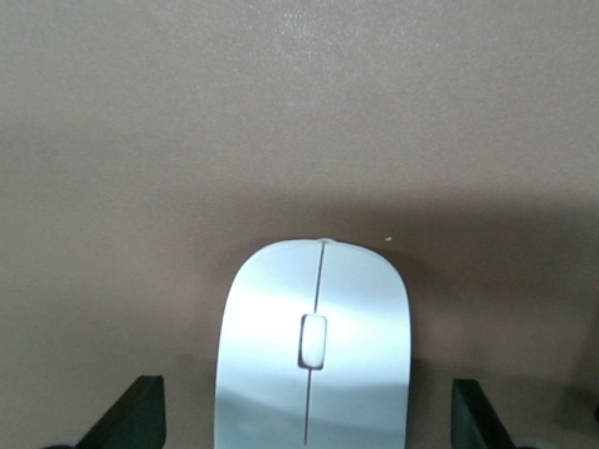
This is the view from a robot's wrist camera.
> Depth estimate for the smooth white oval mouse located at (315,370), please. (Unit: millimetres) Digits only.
146
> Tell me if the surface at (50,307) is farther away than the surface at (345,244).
Yep
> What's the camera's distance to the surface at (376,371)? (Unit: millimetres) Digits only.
144
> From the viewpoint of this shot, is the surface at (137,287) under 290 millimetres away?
Yep
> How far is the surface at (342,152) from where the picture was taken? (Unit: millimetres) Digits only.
151
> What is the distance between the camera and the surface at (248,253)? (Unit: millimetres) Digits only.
164
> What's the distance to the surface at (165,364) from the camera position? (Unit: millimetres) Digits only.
179
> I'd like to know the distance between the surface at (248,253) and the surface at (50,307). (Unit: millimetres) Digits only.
76
